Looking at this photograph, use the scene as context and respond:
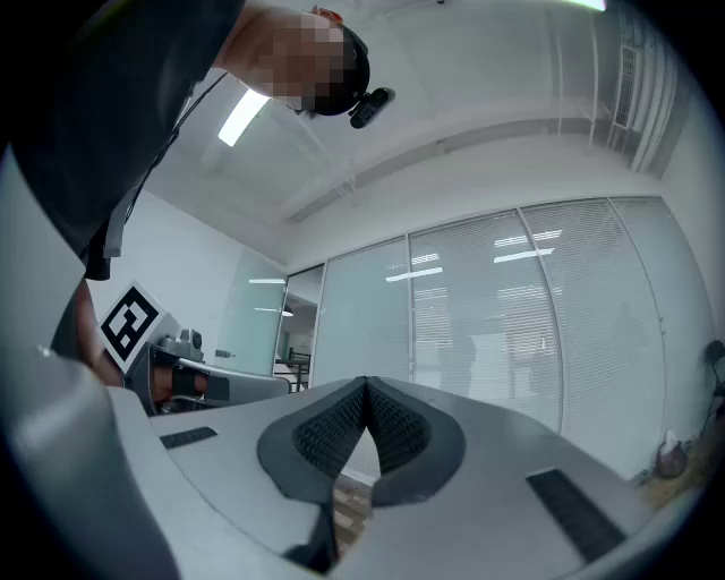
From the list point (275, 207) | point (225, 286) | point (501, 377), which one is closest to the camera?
point (501, 377)

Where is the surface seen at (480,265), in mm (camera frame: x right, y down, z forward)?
(894, -183, 1151)

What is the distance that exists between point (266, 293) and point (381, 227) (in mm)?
1795

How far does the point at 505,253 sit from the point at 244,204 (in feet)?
11.032

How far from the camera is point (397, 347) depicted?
1300 mm

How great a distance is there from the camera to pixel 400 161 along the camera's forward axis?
1.895 metres

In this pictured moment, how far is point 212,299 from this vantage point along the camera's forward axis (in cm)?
161.7

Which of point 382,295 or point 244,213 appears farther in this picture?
point 244,213

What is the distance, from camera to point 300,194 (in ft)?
7.561

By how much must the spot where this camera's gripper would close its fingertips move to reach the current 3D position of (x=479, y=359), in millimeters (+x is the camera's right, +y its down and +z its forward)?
(777, 413, 856)

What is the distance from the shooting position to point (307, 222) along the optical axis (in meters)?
2.801

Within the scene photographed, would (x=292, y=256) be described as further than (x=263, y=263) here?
Yes

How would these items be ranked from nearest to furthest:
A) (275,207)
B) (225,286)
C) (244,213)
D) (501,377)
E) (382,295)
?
(501,377)
(382,295)
(225,286)
(244,213)
(275,207)

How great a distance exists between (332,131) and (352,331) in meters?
2.177

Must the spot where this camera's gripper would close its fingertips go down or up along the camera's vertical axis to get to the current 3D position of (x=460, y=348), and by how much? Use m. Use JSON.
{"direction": "down", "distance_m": 0.354}

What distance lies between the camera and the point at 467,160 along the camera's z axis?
4.873 feet

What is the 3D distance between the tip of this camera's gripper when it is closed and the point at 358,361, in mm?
1448

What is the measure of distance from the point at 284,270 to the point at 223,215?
125.0 centimetres

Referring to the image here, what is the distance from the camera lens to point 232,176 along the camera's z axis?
189.6 cm

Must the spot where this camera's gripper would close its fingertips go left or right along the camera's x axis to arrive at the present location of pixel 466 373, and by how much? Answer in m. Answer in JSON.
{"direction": "right", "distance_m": 0.694}

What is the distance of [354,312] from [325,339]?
0.432 m

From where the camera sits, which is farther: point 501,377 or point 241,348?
point 241,348

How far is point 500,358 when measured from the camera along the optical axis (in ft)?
2.923

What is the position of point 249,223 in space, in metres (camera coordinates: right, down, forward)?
(-1.792, -1.038, 2.306)

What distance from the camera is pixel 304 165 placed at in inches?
75.79

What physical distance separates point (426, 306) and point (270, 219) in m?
2.808

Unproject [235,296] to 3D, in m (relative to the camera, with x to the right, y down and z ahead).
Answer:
(-1.625, 0.084, 1.865)
